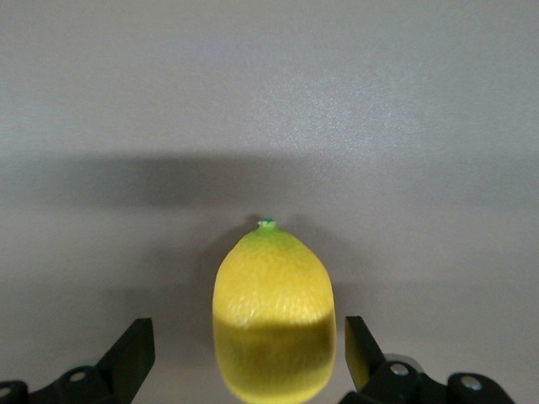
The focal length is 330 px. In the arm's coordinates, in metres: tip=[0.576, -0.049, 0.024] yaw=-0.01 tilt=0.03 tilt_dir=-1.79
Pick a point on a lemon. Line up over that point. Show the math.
Lemon: at (274, 306)
Spot straight below the gripper: (250, 321)
Error right in the image ≈ 0.012 m
Error up in the image ≈ 0.022 m
Image right, in the arm's axes = (cos(yaw), sin(yaw)) = (cos(-0.01), sin(-0.01)) = (1.000, -0.010)
Image up, in the arm's axes = (-sin(yaw), cos(yaw)) = (0.010, 1.000)
Move = error right * image right + error up * image up = 0.012 * (1.000, -0.010) + 0.022 * (0.010, 1.000) = (0.012, 0.022) m
Target = tip + move = (0.576, -0.049) + (0.012, 0.022) = (0.588, -0.027) m
Distance to move = sqrt(0.012^2 + 0.022^2) = 0.025 m
Already lined up (within 0.02 m)? 0.025 >= 0.02, so no
